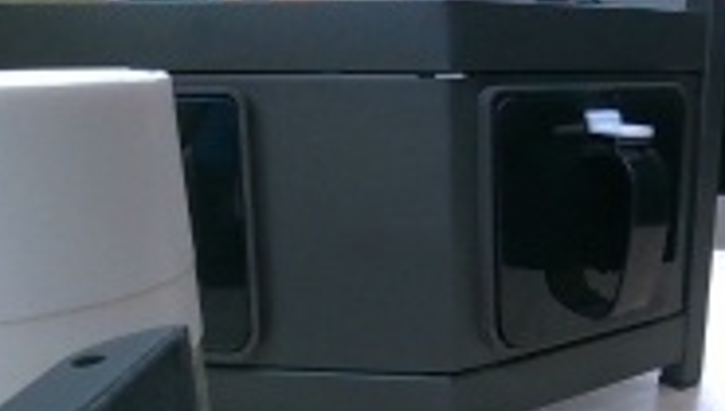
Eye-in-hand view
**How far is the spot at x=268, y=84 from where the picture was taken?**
260 millimetres

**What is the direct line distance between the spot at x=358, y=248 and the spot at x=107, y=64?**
93 millimetres

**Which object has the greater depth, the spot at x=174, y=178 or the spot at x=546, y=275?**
the spot at x=546, y=275

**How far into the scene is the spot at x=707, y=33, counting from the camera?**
285 millimetres

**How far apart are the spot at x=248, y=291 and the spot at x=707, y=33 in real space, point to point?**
176 millimetres

